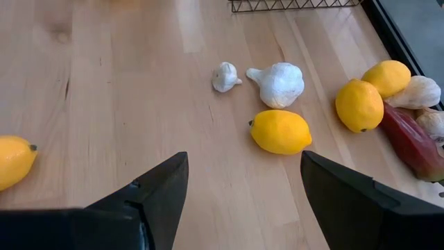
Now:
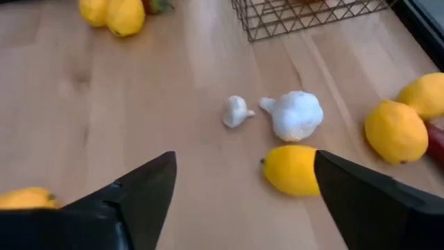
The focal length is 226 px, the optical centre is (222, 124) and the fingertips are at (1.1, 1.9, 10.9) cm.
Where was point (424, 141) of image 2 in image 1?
[381, 114]
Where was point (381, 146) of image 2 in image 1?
[347, 116]
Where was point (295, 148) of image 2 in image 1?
[281, 114]
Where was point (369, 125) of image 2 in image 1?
[339, 97]
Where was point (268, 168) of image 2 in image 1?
[255, 129]
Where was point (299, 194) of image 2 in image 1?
[279, 153]
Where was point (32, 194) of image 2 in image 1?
[15, 142]
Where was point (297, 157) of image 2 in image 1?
[283, 121]
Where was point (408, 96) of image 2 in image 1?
[372, 77]
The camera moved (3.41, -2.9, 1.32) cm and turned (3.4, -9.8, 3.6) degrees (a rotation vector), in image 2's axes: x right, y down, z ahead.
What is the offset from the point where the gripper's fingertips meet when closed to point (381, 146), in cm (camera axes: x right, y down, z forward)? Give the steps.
Match in image 1: (347, 116)
Lens distortion: small
With the camera's turn undone = (347, 116) rotated by (-3.4, 9.8, -3.6) degrees = (403, 119)
Disparity in y = 119 - 146 = -27 px
Pixels from centre = 119 - 124 = -5 px
Depth = (focal length × move down - pixels from centre × move ahead) / disparity = (226 × (-2.9) - (-5) × 1.32) / (-27) = (-655.4 - (-6.6)) / (-27) = -648.8 / (-27) = 24.0 cm
Right of the camera ≈ 17.2 cm
Down from the camera ≈ 2.3 cm
Offset = (right, down, depth) - fingertips = (17.2, 2.3, 24.0) - (1.1, 1.9, 10.9) = (16.1, 0.4, 13.1) cm
Would closing now pinch that exact spot? no
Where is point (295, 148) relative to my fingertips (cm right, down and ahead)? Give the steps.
Match in image 1: (281, 114)
Lens distortion: small
With the camera's turn undone = (281, 114) rotated by (-3.4, 9.8, -3.6) degrees = (324, 122)
Disparity in x = 324 - 295 = 29 px
Pixels from centre = 324 - 222 = 102 px
Depth = (focal length × move right - pixels from centre × move ahead) / disparity = (226 × 3.41 - 102 × 1.32) / 29 = (770.66 - 134.64) / 29 = 636.02 / 29 = 21.9 cm
Right of the camera = (x - centre x) × depth / focal length = (295 - 222) × 21.9 / 226 = 7.1 cm
Down from the camera = (y - centre y) × depth / focal length = (148 - 124) × 21.9 / 226 = 2.3 cm
Offset = (right, down, depth) - fingertips = (7.1, 2.3, 21.9) - (1.1, 1.9, 10.9) = (6.0, 0.4, 11.0) cm
Would closing now pinch that exact spot? no
